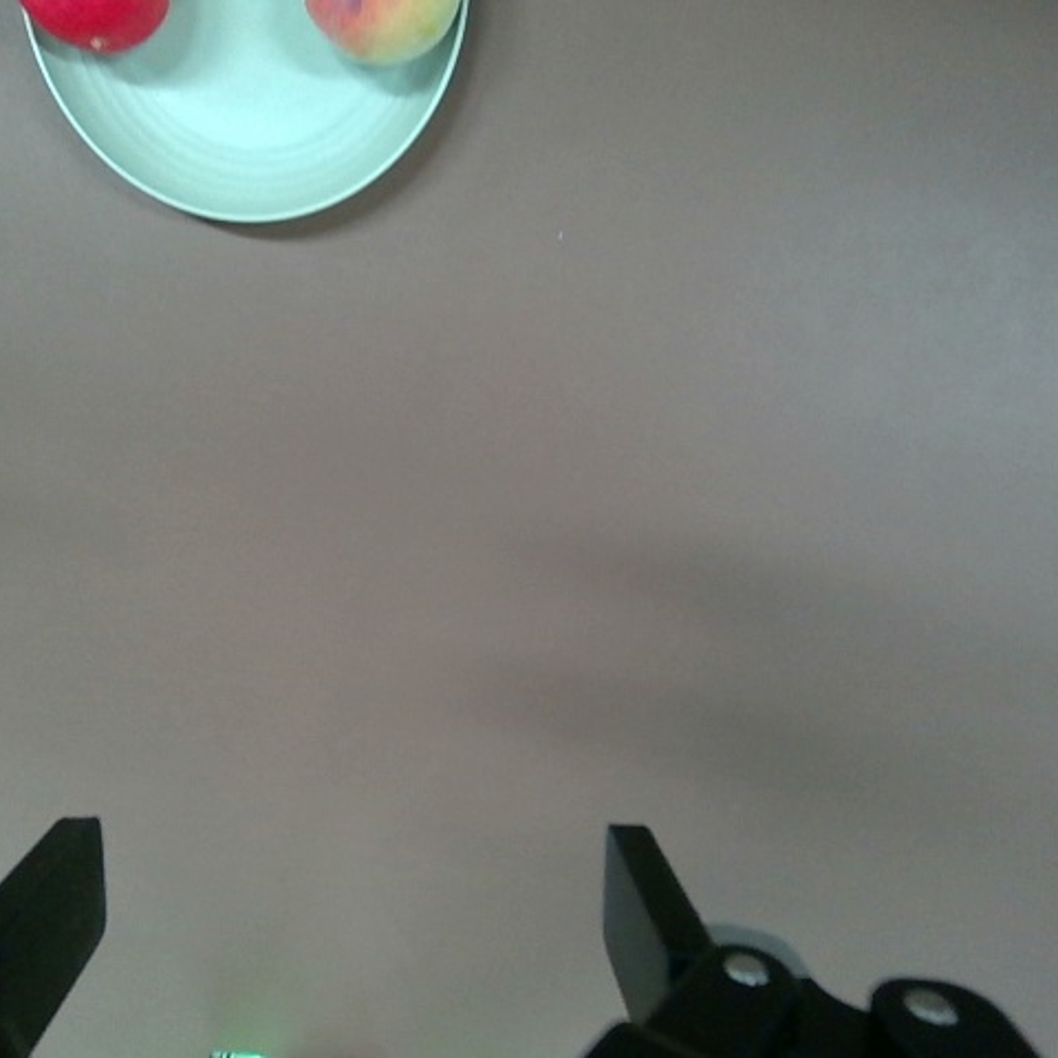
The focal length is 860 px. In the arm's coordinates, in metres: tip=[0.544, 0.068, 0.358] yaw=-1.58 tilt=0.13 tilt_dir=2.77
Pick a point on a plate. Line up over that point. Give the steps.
Plate: at (232, 115)
Going straight down, the gripper lands at: (420, 491)
Gap right in the picture ≈ -0.099 m
Gap up in the picture ≈ 0.208 m
Picture right, in the arm's axes = (cos(yaw), sin(yaw)) = (cos(-1.58), sin(-1.58)) = (-0.009, -1.000)
Picture up, in the arm's axes = (-sin(yaw), cos(yaw)) = (1.000, -0.009)
Move = gap right * picture right + gap up * picture up = -0.099 * (-0.009, -1.000) + 0.208 * (1.000, -0.009) = (0.209, 0.097) m
New position = tip + move = (0.544, 0.068) + (0.209, 0.097) = (0.753, 0.165) m
Length of the move = sqrt(0.209^2 + 0.097^2) = 0.230 m
Lined up before moving (within 0.02 m)? 0.230 >= 0.02, so no
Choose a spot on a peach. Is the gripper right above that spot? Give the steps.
Peach: at (360, 38)
Going straight down, the gripper lands at: (420, 491)
Gap right in the picture ≈ -0.023 m
Gap up in the picture ≈ 0.229 m
Picture right, in the arm's axes = (cos(yaw), sin(yaw)) = (cos(-1.58), sin(-1.58)) = (-0.009, -1.000)
Picture up, in the arm's axes = (-sin(yaw), cos(yaw)) = (1.000, -0.009)
Move = gap right * picture right + gap up * picture up = -0.023 * (-0.009, -1.000) + 0.229 * (1.000, -0.009) = (0.229, 0.021) m
New position = tip + move = (0.544, 0.068) + (0.229, 0.021) = (0.773, 0.089) m
Length of the move = sqrt(0.229^2 + 0.021^2) = 0.230 m
Lined up (within 0.02 m)? 0.230 >= 0.02, so no
